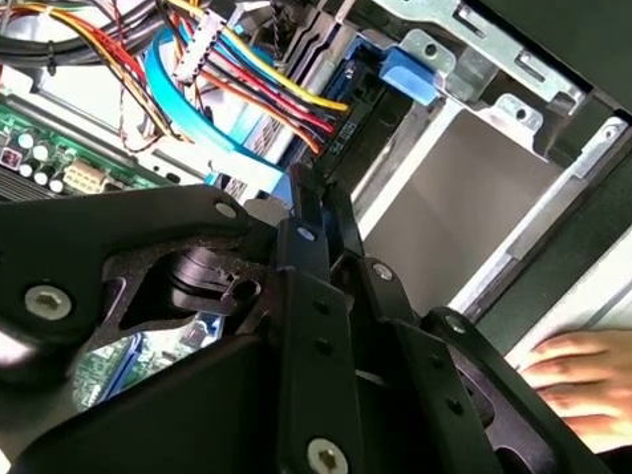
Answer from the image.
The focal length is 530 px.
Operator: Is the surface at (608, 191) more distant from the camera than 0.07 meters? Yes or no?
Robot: yes
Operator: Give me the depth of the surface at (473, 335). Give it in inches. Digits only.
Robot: 4.9
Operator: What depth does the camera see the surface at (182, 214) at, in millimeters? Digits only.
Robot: 101
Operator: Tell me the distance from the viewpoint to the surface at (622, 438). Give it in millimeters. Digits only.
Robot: 384
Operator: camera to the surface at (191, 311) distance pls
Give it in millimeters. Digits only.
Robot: 114
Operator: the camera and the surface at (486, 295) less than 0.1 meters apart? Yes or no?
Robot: no
